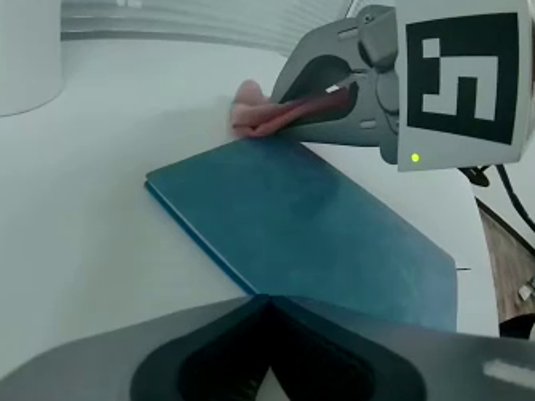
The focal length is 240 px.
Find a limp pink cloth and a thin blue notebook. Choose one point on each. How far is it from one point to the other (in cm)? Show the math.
Limp pink cloth: at (256, 115), depth ~ 21.2 cm
Thin blue notebook: at (278, 218), depth ~ 15.6 cm
Offset in the image plane ~ 8.5 cm
Depth offset = 21.2 - 15.6 = 5.6 cm
Total distance = sqrt(offset in the image plane**2 + depth offset**2) = sqrt(8.5**2 + 5.6**2) = 10.2 cm
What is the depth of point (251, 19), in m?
0.526
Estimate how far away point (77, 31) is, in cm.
28.5
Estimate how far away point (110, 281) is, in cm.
9.7
